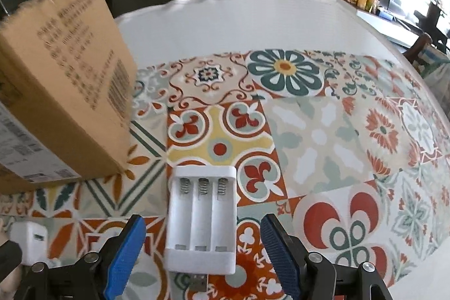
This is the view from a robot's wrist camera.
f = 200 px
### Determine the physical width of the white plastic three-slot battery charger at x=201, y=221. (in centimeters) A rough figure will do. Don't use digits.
Five centimetres

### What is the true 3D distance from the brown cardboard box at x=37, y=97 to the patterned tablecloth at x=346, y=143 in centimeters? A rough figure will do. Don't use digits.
Twenty-three centimetres

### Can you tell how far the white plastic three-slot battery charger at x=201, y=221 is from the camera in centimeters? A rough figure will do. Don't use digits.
Fourteen centimetres

